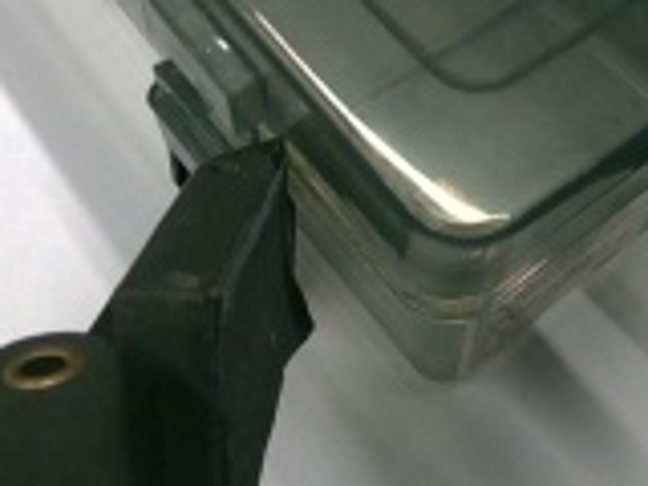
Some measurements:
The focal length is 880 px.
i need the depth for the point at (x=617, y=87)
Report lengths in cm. 8.1cm
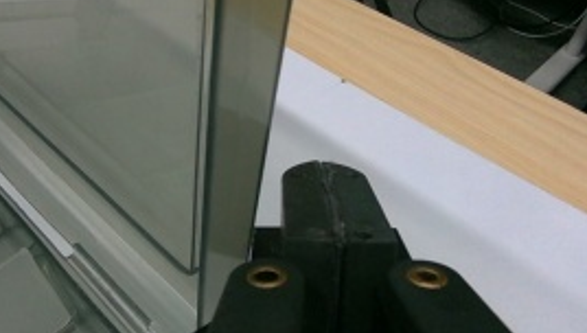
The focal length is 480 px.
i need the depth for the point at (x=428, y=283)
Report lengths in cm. 6.8cm
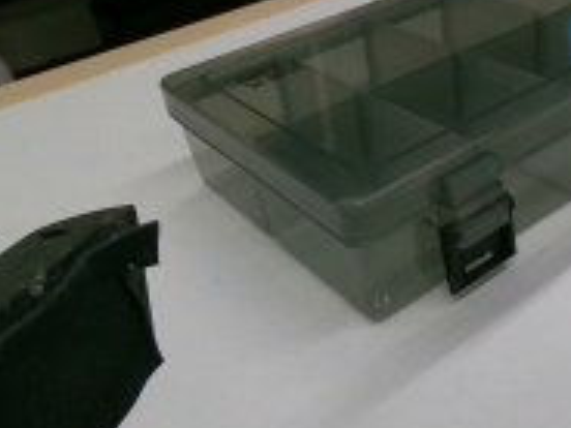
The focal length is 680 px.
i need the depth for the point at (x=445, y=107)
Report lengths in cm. 27.3cm
